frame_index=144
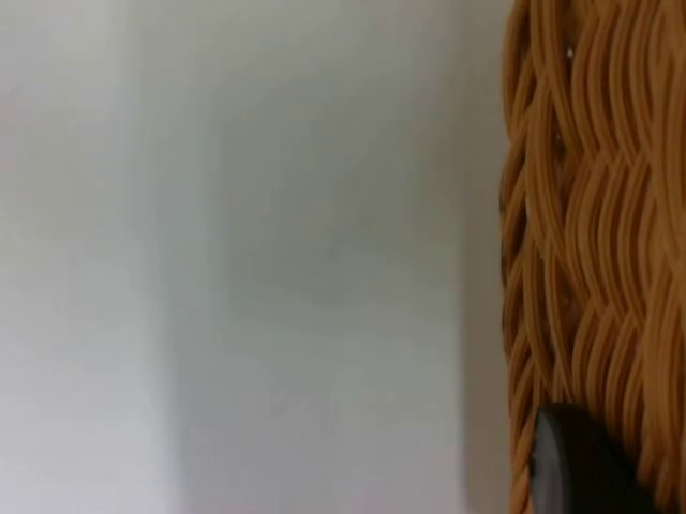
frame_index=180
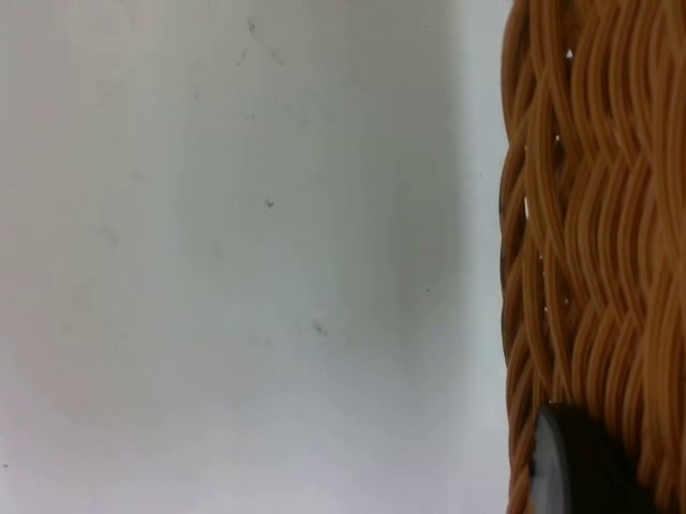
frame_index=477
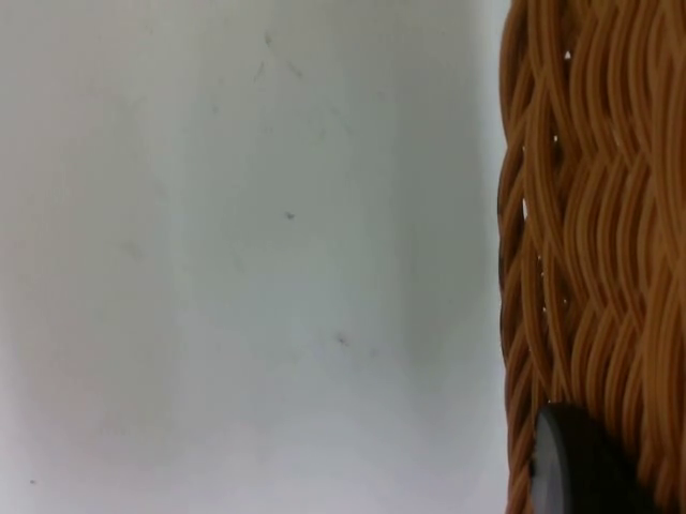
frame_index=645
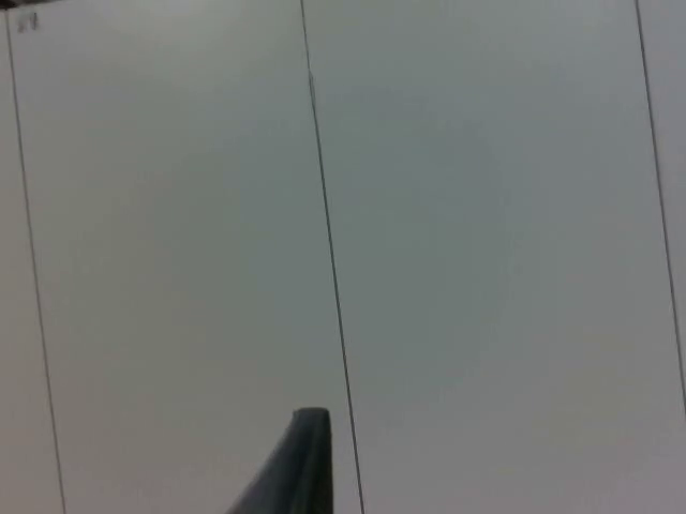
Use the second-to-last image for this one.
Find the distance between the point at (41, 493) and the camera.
Somewhere near 233mm.
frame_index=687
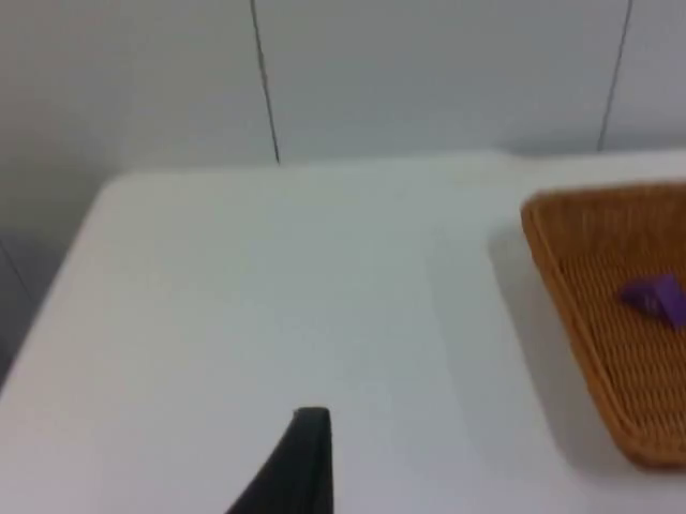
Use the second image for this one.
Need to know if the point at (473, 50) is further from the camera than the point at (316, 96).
Yes
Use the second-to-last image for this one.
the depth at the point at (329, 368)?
The depth is 584mm.
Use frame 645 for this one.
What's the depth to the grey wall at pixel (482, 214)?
Approximately 553mm.
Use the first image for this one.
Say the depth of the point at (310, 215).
Looks like 194mm.
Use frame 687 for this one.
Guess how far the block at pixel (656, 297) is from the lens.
Close to 563mm.
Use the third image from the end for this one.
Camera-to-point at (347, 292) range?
Somewhere near 292mm.
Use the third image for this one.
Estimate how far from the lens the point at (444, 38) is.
Close to 314mm.
